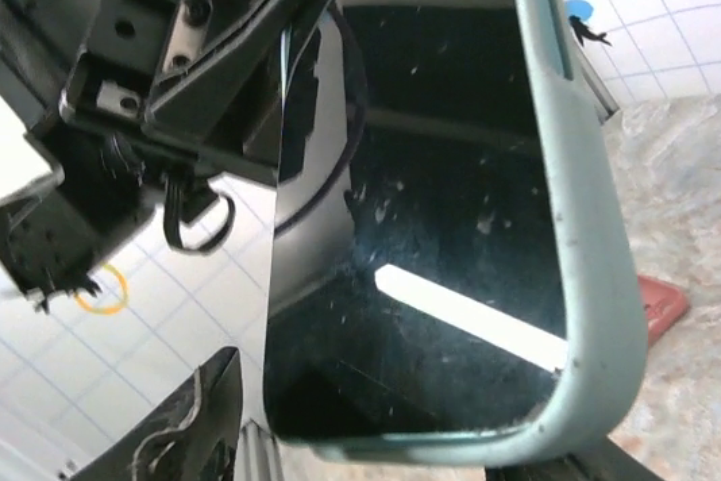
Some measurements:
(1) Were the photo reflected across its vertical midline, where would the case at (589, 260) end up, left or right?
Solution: Left.
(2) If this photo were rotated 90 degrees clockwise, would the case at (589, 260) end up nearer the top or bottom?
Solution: Bottom.
